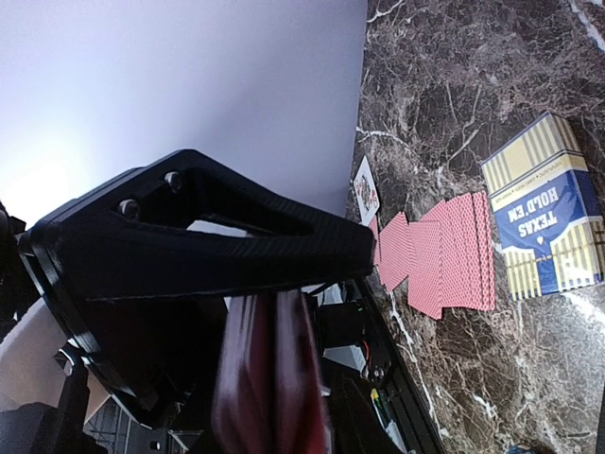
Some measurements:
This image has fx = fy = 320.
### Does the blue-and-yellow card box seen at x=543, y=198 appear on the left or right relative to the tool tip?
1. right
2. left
1

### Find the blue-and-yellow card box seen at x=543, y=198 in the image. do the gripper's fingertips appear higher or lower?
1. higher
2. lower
2

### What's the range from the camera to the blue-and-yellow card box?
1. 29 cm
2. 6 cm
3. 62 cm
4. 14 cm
4

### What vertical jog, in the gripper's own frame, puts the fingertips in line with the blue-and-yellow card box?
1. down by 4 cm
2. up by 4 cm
2

